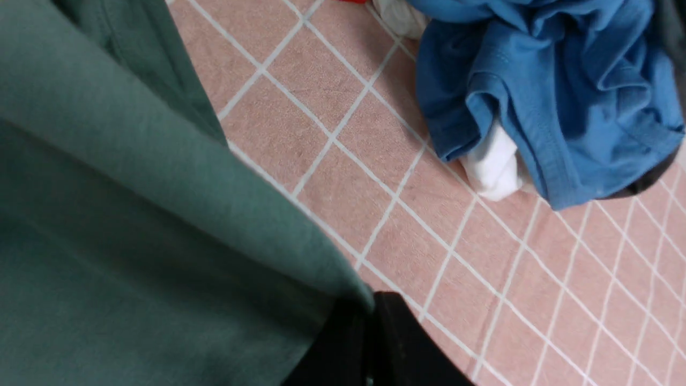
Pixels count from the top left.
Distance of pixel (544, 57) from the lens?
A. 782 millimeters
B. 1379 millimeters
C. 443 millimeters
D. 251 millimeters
D.
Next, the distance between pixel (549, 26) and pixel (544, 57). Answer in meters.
0.015 meters
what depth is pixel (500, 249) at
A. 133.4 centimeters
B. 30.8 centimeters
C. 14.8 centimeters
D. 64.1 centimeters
B.
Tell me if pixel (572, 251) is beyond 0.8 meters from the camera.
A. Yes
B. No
B.
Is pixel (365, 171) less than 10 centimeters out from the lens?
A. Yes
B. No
B.
